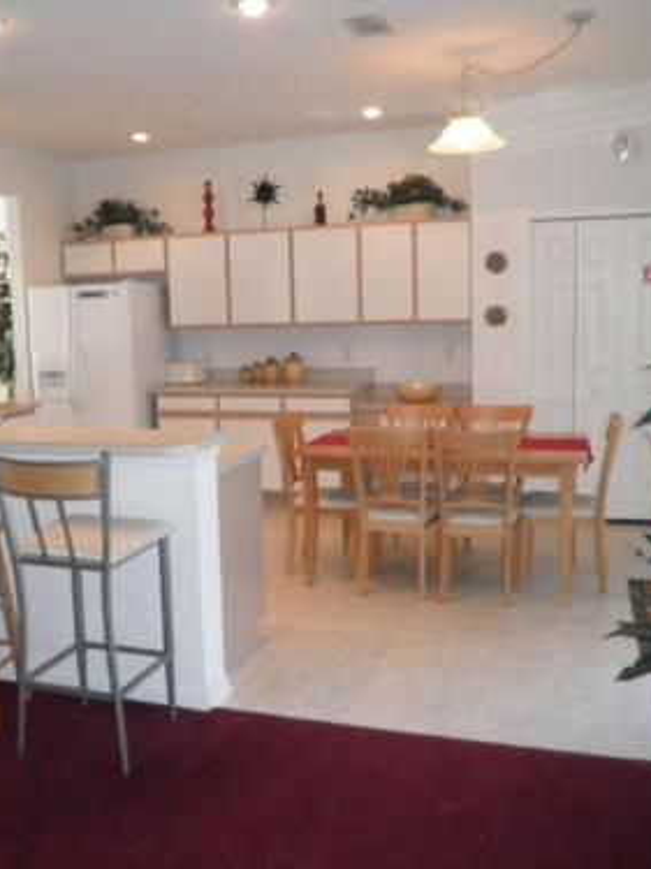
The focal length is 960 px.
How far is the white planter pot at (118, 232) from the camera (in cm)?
743.0
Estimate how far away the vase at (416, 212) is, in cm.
658.6
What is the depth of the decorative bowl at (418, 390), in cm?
643.8
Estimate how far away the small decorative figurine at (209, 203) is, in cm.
727.1
